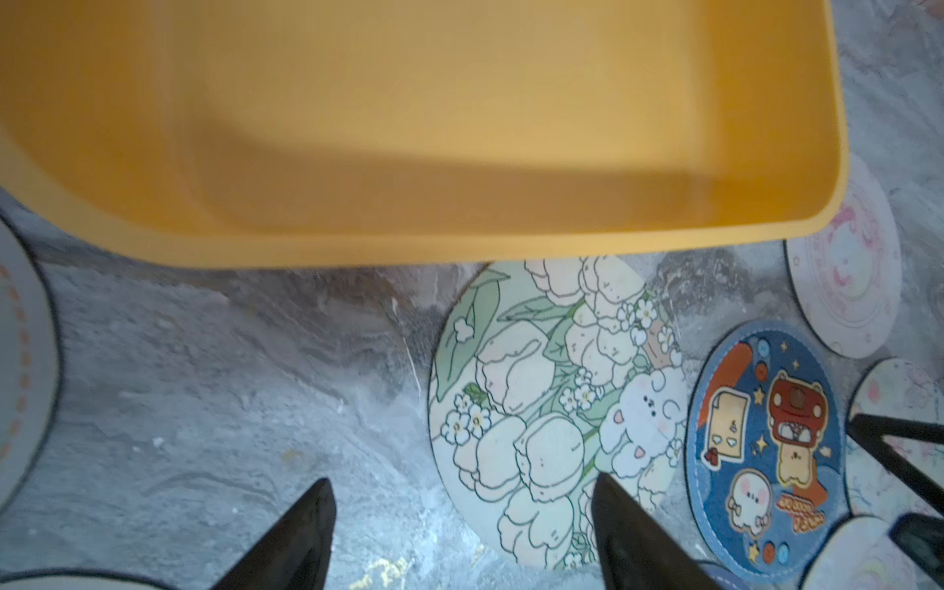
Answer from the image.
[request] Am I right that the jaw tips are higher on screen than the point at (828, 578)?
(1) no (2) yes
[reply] 2
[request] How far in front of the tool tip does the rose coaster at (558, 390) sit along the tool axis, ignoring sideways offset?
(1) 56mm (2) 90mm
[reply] 2
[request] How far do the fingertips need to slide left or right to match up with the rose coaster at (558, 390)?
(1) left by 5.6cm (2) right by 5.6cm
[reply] 2
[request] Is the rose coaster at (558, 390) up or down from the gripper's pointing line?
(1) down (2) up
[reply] 1
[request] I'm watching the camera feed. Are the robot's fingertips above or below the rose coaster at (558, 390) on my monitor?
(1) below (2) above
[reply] 1
